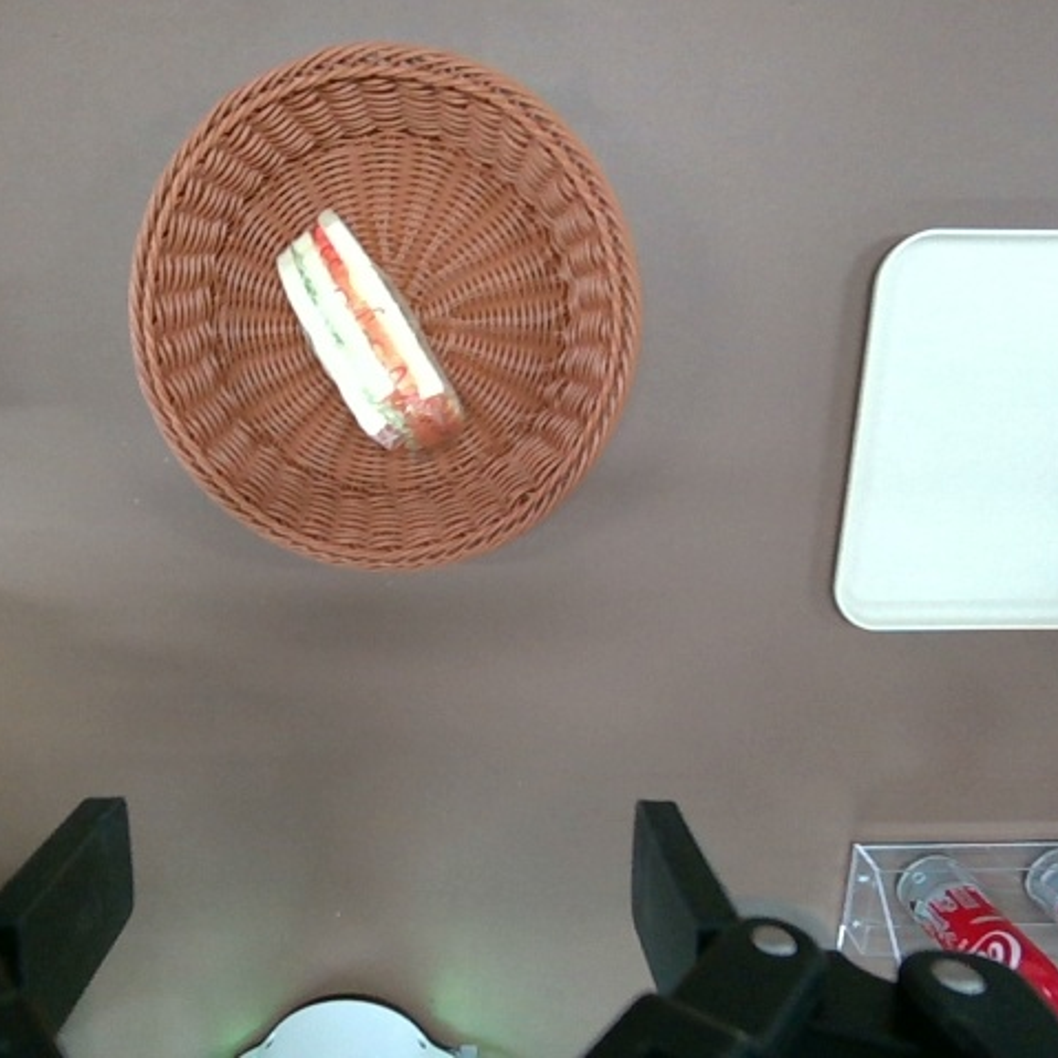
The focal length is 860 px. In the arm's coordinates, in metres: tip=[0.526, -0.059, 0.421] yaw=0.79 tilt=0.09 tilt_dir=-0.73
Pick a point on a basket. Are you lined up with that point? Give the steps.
Basket: pixel (215, 184)
Where the gripper would land: (426, 463)
Offset right in the picture ≈ -0.118 m
Offset up in the picture ≈ 0.167 m
Picture right, in the arm's axes = (cos(yaw), sin(yaw)) = (cos(0.79), sin(0.79)) = (0.704, 0.710)
Picture up, in the arm's axes = (-sin(yaw), cos(yaw)) = (-0.710, 0.704)
Move = offset right × picture right + offset up × picture up = -0.118 × (0.704, 0.710) + 0.167 × (-0.710, 0.704) = (-0.202, 0.034) m
New position = tip + move = (0.526, -0.059) + (-0.202, 0.034) = (0.324, -0.025) m
Distance to move = √((-0.202)² + 0.034²) = 0.205 m
Lined up (within 0.02 m)? 0.205 ≥ 0.02, so no
